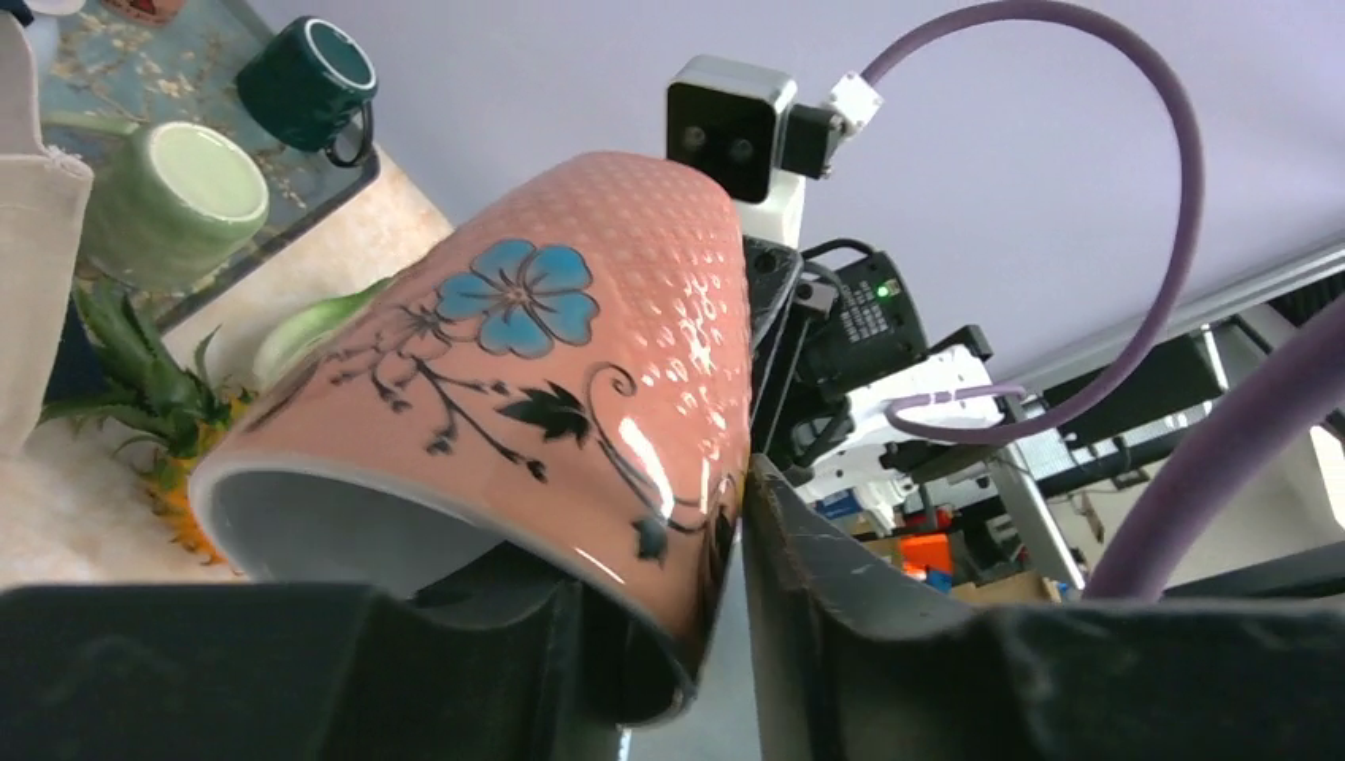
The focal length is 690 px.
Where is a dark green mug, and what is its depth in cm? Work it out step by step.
Position in the image: (305, 83)
Edge pixels: (268, 44), (372, 148)
Apparent span = sqrt((372 - 268)^2 + (148 - 44)^2) = 147 px
Actual span ≈ 13.0 cm
Distance = focal length * actual span / apparent span = 690 * 13.0 / 147 = 61.0 cm
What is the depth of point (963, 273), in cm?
84.3
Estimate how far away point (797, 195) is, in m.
0.258
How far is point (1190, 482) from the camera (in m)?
0.081
